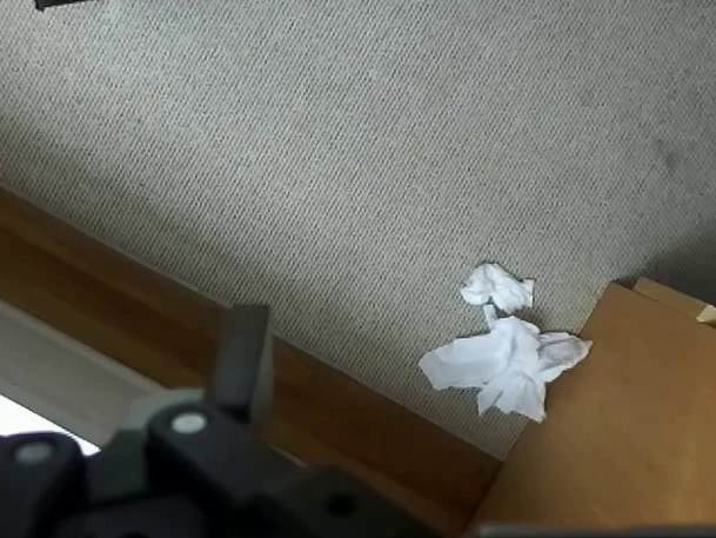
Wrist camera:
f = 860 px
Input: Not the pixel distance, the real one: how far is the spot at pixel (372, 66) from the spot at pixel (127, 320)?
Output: Approx. 51 centimetres
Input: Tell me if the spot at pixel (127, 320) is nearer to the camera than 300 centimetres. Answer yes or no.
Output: Yes
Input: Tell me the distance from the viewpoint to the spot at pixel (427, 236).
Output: Approx. 126 centimetres
